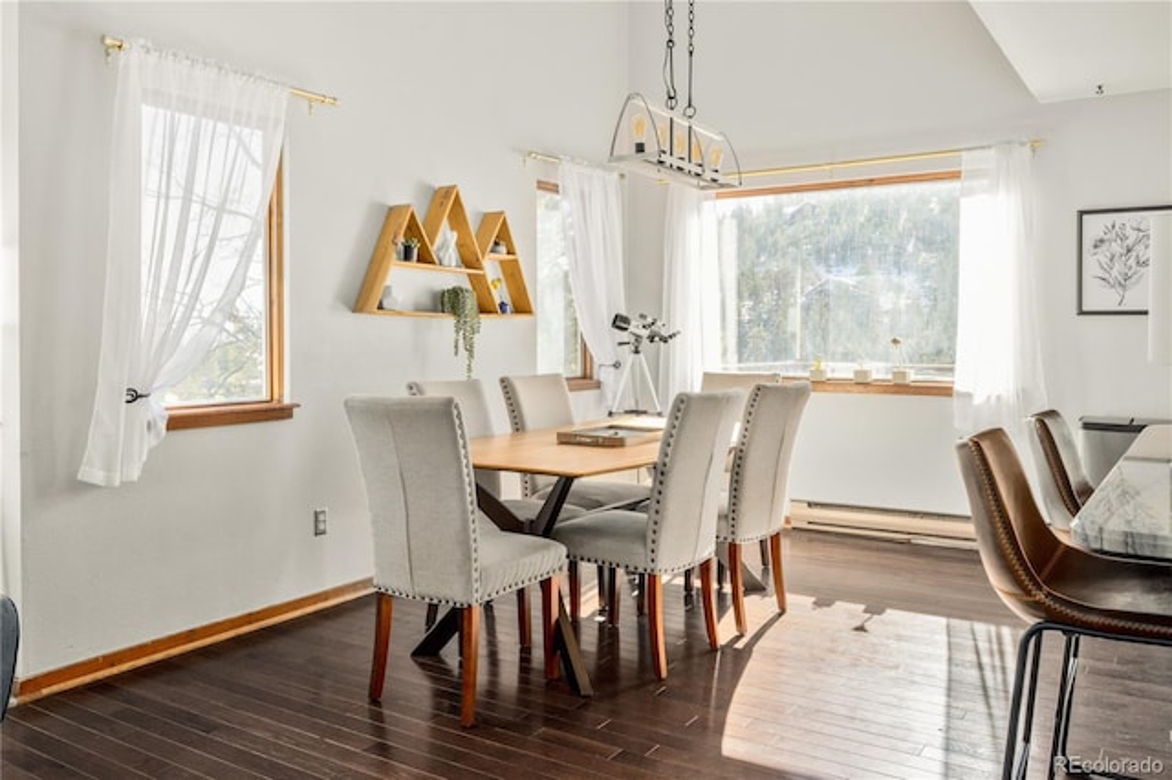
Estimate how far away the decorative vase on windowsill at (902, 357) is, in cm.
586.3
